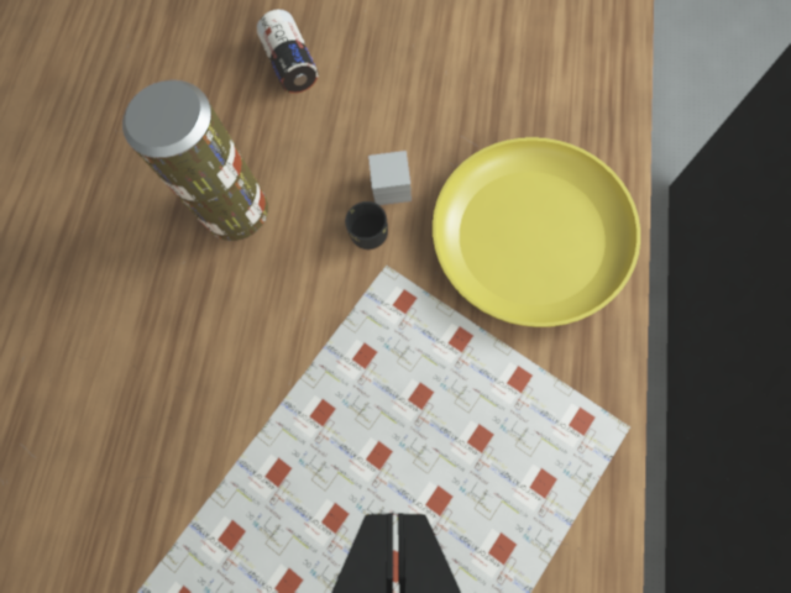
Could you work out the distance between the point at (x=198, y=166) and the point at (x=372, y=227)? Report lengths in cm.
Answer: 14.5
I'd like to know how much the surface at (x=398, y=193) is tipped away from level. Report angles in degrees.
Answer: 90
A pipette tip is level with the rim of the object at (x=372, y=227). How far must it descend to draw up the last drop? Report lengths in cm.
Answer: 1.9
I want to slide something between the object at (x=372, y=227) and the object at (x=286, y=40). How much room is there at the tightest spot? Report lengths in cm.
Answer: 12.8
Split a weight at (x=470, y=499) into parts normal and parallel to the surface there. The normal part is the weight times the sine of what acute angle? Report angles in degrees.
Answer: 90
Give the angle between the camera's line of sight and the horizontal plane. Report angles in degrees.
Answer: 73
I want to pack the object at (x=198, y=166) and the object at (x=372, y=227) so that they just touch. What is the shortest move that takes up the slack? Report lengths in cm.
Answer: 6.7
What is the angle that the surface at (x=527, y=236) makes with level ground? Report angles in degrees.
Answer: 0
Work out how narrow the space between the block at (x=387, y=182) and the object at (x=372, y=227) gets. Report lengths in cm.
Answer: 0.7
